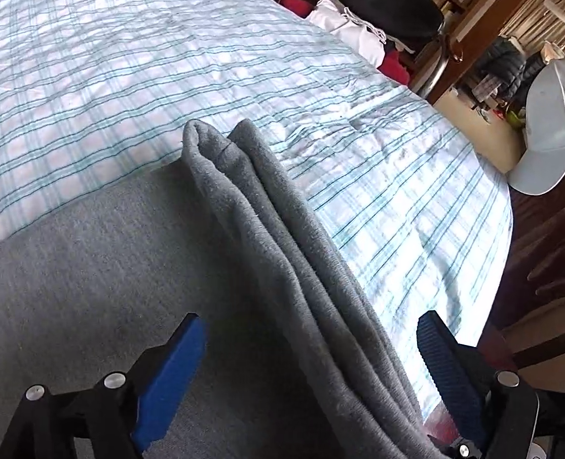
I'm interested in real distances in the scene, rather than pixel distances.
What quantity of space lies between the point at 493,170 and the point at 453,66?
66.40 inches

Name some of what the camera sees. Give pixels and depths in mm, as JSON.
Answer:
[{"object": "raised ridge", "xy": [295, 282], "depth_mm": 147}, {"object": "blue-checked sheet", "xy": [112, 65], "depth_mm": 270}, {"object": "white cap", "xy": [563, 119], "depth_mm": 275}]

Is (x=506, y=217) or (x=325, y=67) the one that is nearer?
(x=506, y=217)

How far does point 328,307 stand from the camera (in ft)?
0.470

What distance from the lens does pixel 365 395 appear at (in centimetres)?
12.0

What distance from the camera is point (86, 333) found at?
0.433 ft

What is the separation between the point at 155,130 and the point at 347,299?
0.211 metres

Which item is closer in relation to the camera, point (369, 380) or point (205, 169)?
point (369, 380)

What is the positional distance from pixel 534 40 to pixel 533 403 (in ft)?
18.288

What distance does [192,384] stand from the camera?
0.141 meters

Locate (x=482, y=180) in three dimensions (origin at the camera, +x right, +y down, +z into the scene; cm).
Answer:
(27.2, -6.9, 36.1)

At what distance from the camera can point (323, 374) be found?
12.8 centimetres

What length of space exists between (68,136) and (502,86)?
382.6 centimetres

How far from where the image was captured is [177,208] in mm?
189

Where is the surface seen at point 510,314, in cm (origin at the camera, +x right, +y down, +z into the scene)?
(45.4, 17.5, 48.9)

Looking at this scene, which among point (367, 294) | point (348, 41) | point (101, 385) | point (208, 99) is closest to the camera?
point (101, 385)

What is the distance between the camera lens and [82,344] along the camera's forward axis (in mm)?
128

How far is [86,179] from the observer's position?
0.200 m
